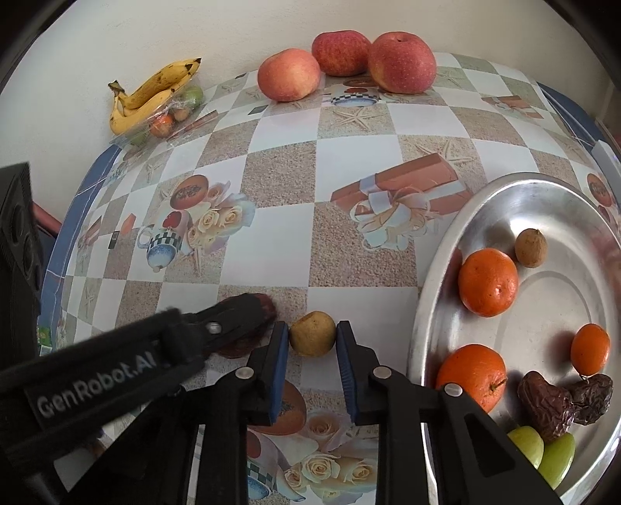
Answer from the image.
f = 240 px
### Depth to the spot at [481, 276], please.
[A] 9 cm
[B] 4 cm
A

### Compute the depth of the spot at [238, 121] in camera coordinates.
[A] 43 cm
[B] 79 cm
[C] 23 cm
C

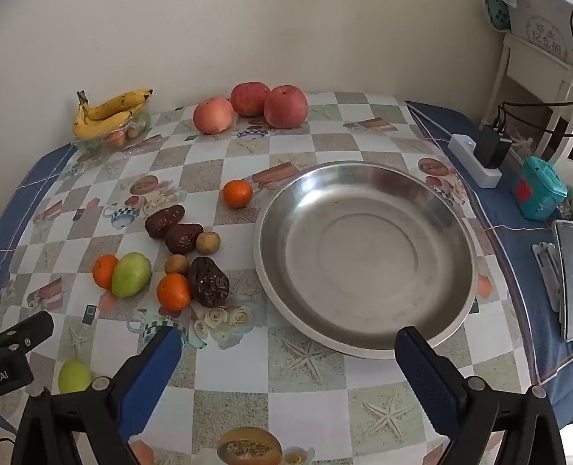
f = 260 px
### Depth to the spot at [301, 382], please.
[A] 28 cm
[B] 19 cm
B

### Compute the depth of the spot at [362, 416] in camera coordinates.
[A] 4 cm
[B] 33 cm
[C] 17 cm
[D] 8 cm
C

